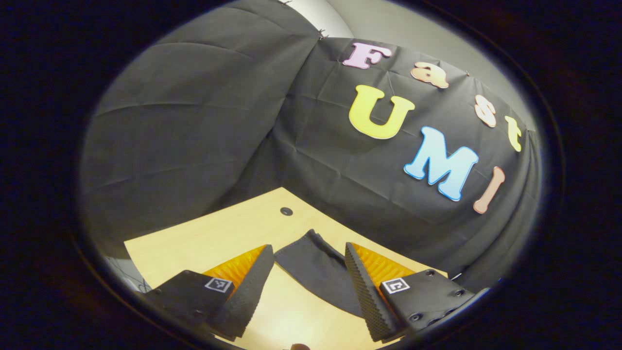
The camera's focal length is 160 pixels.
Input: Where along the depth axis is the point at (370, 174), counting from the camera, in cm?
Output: 82.8 cm
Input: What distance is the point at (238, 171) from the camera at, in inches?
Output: 43.6 in
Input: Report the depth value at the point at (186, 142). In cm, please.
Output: 65.2 cm
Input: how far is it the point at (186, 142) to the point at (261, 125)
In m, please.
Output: 0.628 m
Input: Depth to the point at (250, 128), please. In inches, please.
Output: 41.5 in
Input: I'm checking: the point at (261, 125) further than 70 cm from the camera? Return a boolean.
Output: true
